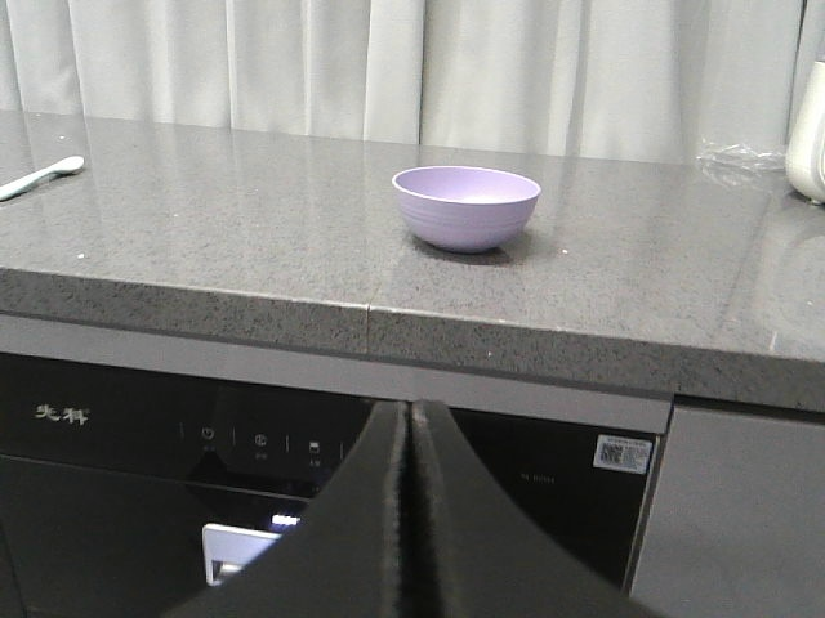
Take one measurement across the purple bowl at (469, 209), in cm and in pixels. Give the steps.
True size ≈ 11.5 cm
Endpoints: (400, 209), (533, 209)
Size in the image = 533 − 400 = 133 px
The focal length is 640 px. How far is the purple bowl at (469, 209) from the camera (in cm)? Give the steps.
Depth = focal length × true size / size in the image = 640 × 11.5 / 133 = 55.3 cm
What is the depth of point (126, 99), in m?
1.103
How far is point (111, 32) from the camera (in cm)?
105.9
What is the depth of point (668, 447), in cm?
49.6
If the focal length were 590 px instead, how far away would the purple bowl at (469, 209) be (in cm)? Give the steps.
Depth = focal length × true size / size in the image = 590 × 11.5 / 133 = 51.0 cm
